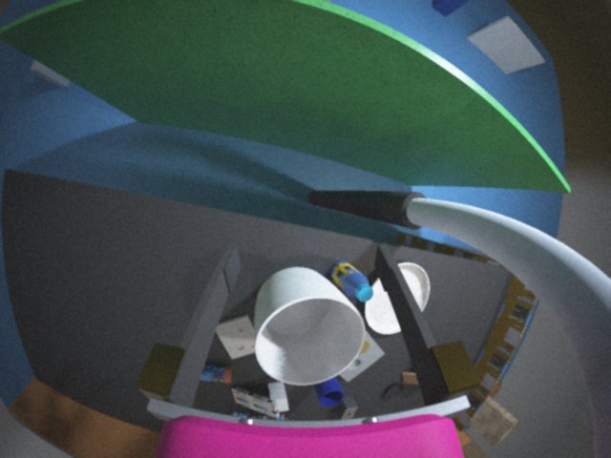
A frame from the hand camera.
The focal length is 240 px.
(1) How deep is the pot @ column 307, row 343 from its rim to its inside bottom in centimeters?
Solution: 15.8 cm
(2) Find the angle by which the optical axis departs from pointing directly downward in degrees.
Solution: 15°
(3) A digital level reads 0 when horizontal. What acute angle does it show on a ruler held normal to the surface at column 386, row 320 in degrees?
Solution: 89°
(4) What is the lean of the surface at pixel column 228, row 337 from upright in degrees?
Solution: 90°
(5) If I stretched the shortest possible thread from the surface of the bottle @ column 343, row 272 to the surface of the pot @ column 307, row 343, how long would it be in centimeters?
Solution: 0.7 cm
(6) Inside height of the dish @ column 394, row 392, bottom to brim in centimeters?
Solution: 1.2 cm
